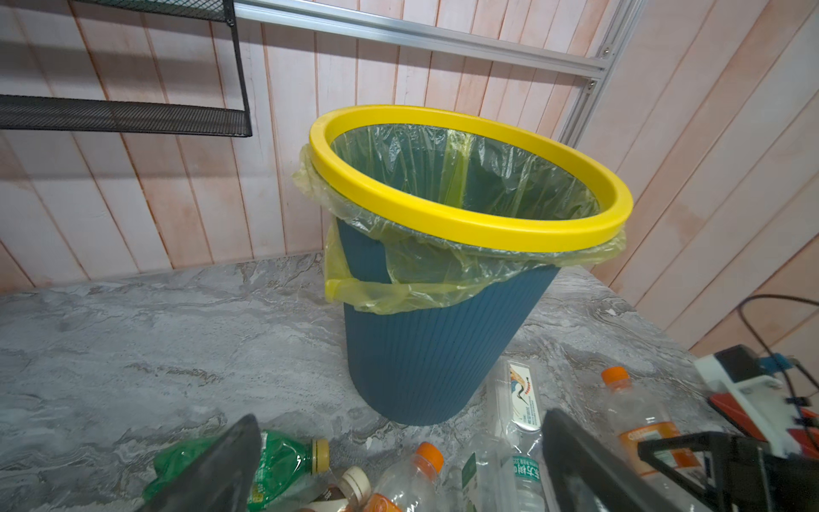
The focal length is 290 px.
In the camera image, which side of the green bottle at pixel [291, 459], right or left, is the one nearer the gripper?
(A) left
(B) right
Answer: B
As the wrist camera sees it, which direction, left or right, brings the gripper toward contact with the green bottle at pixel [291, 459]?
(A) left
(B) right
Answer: A
